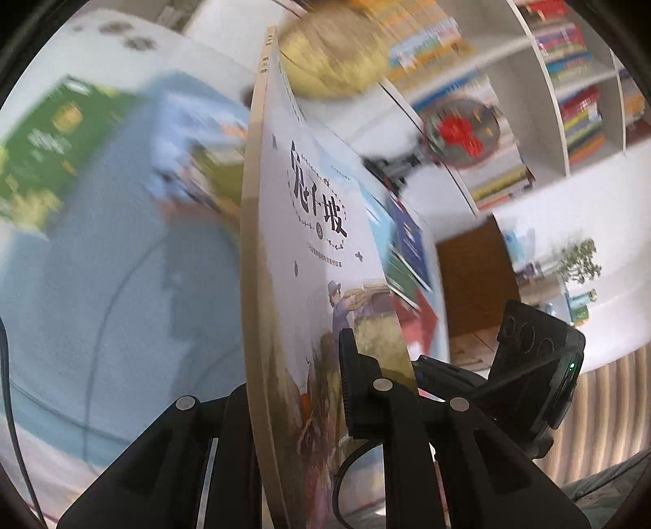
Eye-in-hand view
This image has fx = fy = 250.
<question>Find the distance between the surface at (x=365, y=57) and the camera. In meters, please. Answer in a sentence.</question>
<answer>The camera depth at the surface at (x=365, y=57) is 0.243 m.</answer>
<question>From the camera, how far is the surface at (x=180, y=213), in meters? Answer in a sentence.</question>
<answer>The photo places the surface at (x=180, y=213) at a depth of 0.216 m.</answer>
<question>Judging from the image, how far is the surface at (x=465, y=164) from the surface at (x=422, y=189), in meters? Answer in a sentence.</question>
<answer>A string stretched from the surface at (x=465, y=164) to the surface at (x=422, y=189) would measure 0.160 m.</answer>
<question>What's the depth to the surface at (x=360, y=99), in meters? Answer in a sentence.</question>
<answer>The camera is separated from the surface at (x=360, y=99) by 0.454 m.</answer>
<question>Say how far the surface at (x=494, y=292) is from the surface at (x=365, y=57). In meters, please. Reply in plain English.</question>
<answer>Straight-line distance, the surface at (x=494, y=292) to the surface at (x=365, y=57): 0.689 m.</answer>
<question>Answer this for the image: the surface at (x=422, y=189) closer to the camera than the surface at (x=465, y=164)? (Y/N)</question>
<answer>N</answer>
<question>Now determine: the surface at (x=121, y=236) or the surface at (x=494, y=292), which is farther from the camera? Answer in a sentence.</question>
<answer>Of the surface at (x=121, y=236) and the surface at (x=494, y=292), the one with the larger depth is the surface at (x=494, y=292).</answer>
